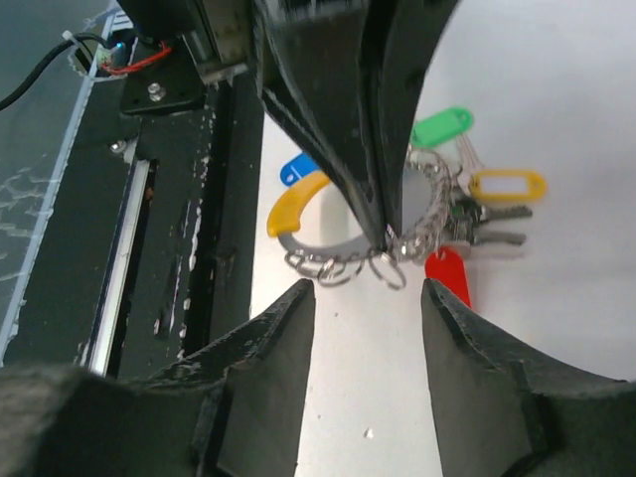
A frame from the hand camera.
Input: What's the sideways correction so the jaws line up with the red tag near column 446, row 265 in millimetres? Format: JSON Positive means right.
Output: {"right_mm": 46}
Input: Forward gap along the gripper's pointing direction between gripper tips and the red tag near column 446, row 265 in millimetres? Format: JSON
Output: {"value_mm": 65}
